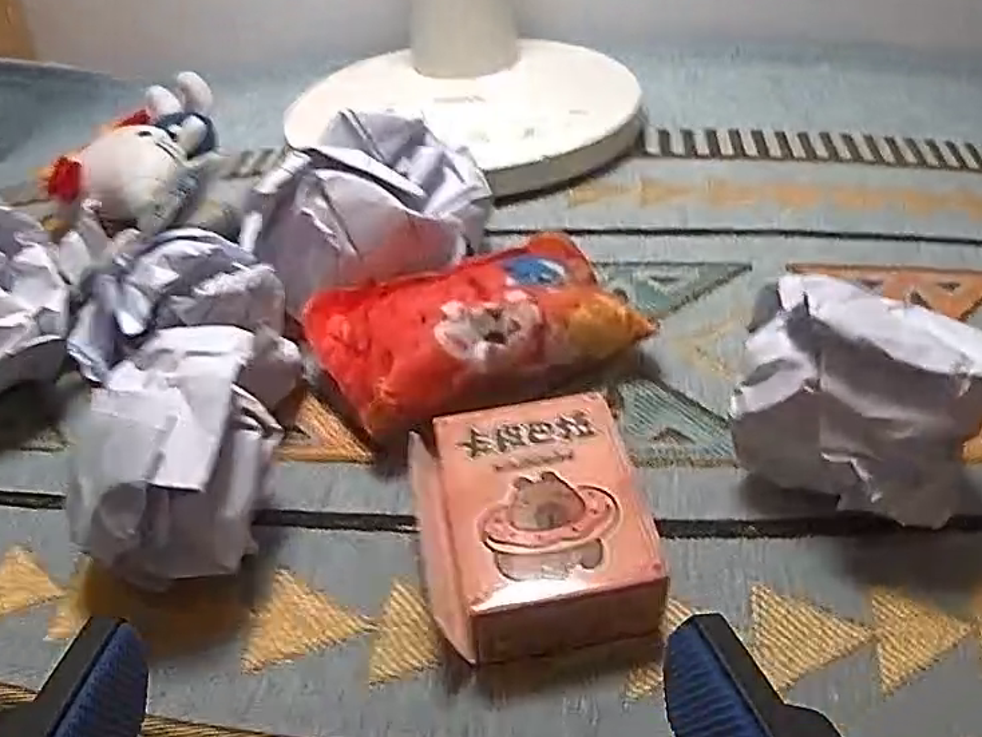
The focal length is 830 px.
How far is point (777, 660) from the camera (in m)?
0.150
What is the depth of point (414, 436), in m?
0.191
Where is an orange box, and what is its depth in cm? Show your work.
Position in the image: (542, 550)
Edges: (420, 545), (646, 510)
Apparent size = sqrt((646 - 420)^2 + (545 - 510)^2) = 229 px
Actual size ≈ 4.6 cm
Depth = focal length * actual size / apparent size = 830 * 4.6 / 229 = 16.7 cm
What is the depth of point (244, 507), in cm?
17.2
